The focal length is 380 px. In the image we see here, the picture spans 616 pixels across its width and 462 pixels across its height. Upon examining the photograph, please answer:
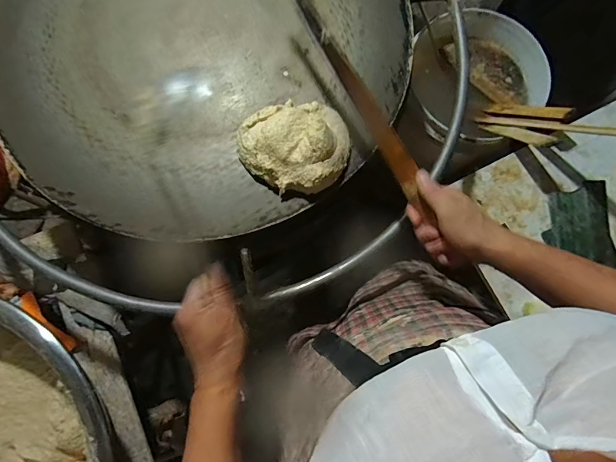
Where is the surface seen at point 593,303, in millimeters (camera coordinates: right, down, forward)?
(263, 67, 358)

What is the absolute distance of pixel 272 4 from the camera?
22.30 inches

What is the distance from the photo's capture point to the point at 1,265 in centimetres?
66.9

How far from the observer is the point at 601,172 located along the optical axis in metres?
0.729

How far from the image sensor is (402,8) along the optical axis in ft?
1.919

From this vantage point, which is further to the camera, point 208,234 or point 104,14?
point 104,14

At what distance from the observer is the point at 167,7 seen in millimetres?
572

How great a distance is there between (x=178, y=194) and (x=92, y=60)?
252 millimetres

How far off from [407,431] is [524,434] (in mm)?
55

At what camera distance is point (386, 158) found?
1.514 feet

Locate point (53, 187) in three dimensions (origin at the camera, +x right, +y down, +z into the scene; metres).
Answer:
(-0.353, -0.061, 0.505)

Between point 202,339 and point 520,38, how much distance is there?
2.797 feet

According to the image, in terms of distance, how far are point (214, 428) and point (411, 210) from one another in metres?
0.318

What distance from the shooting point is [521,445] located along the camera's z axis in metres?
0.183

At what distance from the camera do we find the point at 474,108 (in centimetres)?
81.6

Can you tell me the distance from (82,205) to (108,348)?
30.5 centimetres

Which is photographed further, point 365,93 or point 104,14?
point 104,14

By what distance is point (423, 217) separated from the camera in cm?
45.4

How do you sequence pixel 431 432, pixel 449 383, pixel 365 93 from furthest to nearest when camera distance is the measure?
pixel 365 93 → pixel 449 383 → pixel 431 432

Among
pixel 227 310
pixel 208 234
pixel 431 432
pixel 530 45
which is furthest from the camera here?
pixel 530 45

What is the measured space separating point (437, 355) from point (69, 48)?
0.637 m

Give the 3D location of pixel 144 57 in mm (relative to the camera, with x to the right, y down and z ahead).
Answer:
(-244, -258, 550)

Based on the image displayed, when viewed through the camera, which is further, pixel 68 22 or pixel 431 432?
pixel 68 22
